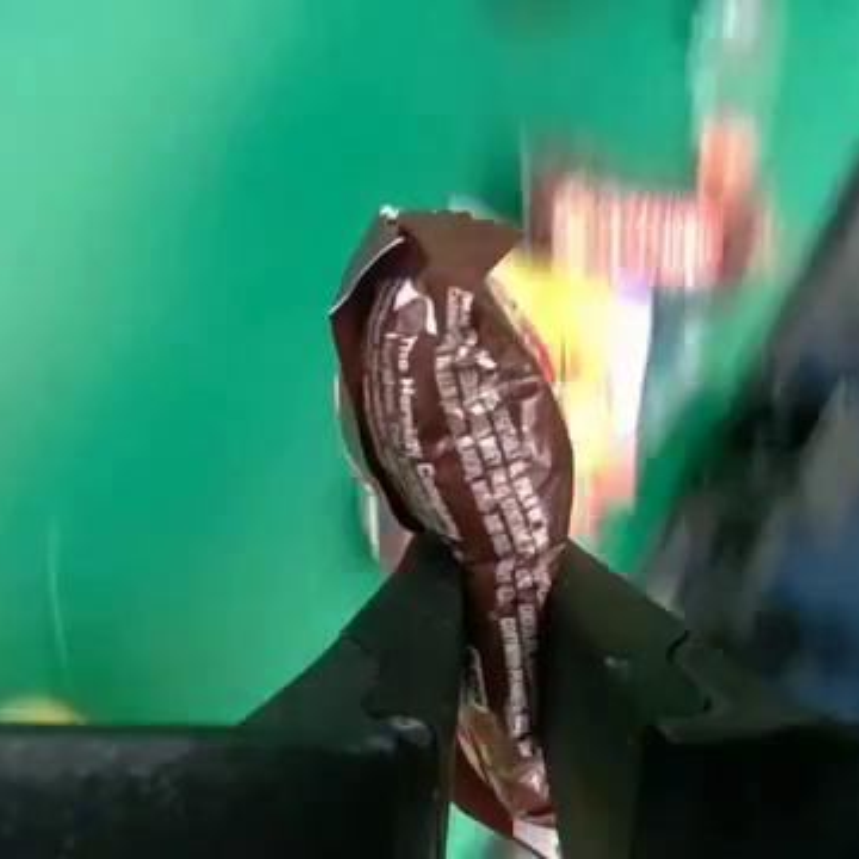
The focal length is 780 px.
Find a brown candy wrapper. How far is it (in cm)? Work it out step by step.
Position in the image: (456, 425)
Edges: (405, 214), (550, 804)
Apparent size = √((550 - 405)² + (804 - 214)²) = 608 px
Actual size ≈ 7.1 cm
Distance = focal length · actual size / apparent size = 780 · 7.1 / 608 = 9.1 cm
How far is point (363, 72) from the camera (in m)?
0.251
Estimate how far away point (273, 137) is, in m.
0.240
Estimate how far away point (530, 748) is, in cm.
8.8
